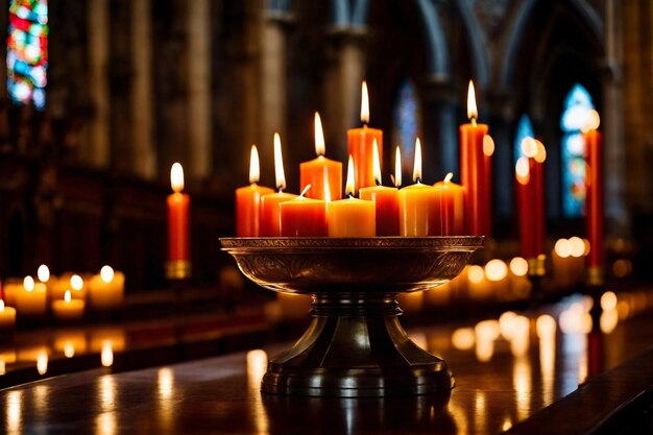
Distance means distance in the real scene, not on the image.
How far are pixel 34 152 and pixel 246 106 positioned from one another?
37.3 ft

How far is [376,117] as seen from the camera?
29531 mm

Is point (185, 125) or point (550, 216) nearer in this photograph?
point (185, 125)

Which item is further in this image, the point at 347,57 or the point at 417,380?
the point at 347,57

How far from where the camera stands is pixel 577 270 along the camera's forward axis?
34.4ft

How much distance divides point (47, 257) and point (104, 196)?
2143 mm

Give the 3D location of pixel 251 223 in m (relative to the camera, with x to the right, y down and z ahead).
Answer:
(-0.17, 0.01, 2.58)

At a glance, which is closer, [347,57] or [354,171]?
[354,171]

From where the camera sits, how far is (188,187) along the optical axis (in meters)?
15.4

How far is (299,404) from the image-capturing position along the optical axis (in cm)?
212

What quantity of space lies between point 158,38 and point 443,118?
990cm

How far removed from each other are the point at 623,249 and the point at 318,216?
1890cm

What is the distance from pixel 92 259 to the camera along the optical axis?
10992 millimetres

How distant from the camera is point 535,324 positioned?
15.6 ft

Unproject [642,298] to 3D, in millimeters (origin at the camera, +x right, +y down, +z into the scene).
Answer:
(2189, 564, 7668)

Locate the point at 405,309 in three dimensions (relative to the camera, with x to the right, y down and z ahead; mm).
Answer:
(397, 462, 5566)

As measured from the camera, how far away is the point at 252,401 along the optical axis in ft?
7.22

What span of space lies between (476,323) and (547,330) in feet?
2.30

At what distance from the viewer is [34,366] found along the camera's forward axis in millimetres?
2768

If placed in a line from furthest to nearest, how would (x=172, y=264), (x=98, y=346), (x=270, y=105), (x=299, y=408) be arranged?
(x=270, y=105) → (x=172, y=264) → (x=98, y=346) → (x=299, y=408)

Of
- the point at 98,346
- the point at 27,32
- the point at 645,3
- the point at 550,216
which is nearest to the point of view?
the point at 98,346

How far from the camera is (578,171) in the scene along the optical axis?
3341 centimetres

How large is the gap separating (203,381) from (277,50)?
56.1 ft
